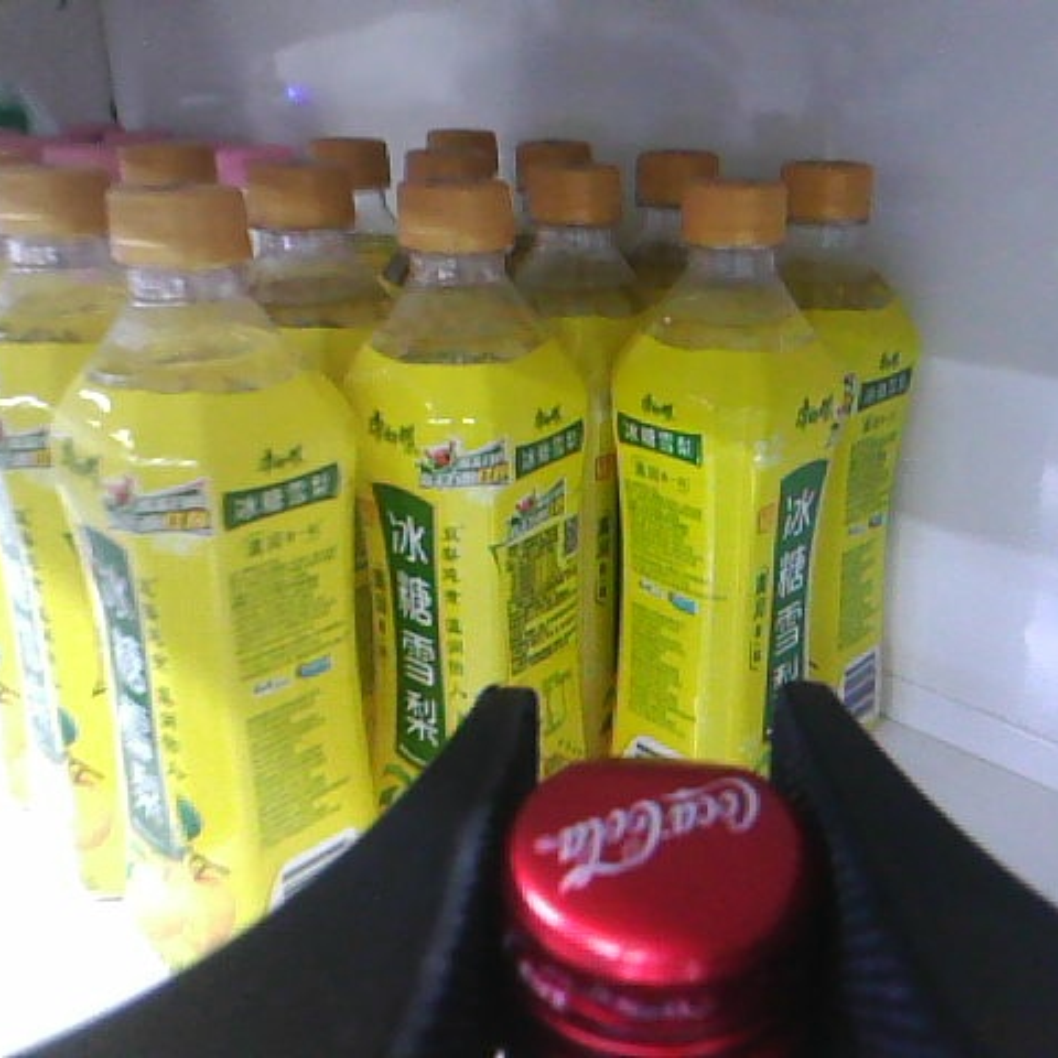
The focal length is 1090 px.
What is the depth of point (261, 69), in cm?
62.0
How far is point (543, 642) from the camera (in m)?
0.326
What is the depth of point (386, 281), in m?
0.340
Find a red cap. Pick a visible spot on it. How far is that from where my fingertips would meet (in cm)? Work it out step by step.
Where the fingertips would meet: pixel (660, 760), depth ~ 12.0 cm
Red cap: pixel (657, 871), depth ~ 9.1 cm
Forward = object depth - fingertip depth = 9.1 - 12.0 = -2.9 cm
Right of the fingertips ~ 0.0 cm
Down from the fingertips ~ 0.2 cm
Straight-line distance = sqrt(forward**2 + right**2 + down**2) = sqrt((-2.9)**2 + 0.0**2 + 0.2**2) = 2.9 cm
